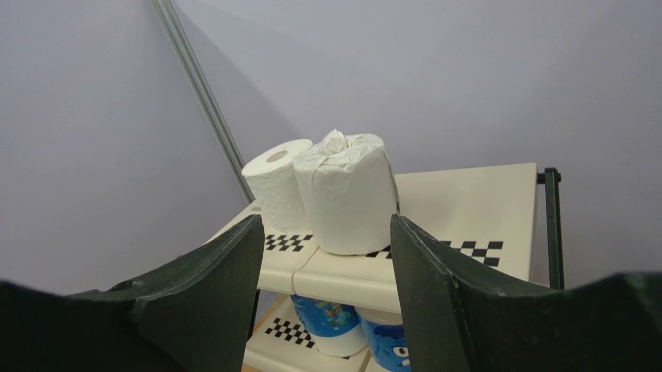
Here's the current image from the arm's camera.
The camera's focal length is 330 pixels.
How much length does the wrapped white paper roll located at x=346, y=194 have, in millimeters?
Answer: Probably 147 mm.
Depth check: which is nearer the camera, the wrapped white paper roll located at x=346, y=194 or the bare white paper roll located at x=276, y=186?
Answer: The wrapped white paper roll, by the look of it.
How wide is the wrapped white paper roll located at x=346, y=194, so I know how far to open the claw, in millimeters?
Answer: It's about 102 mm across.
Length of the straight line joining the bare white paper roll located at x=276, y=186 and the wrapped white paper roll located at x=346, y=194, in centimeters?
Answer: ~13.8 cm
